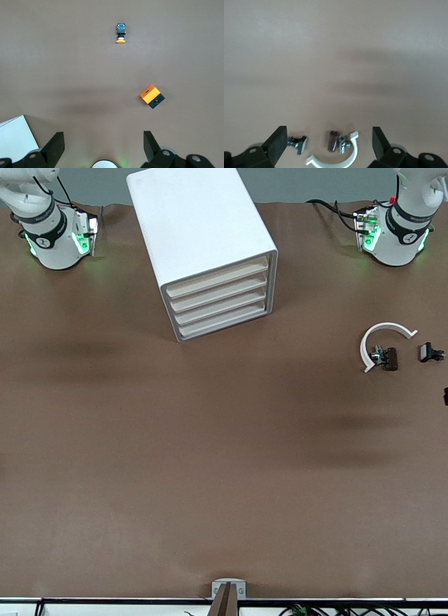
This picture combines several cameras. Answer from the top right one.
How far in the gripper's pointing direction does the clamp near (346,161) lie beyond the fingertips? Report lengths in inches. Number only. 12.1
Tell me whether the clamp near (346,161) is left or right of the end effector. right
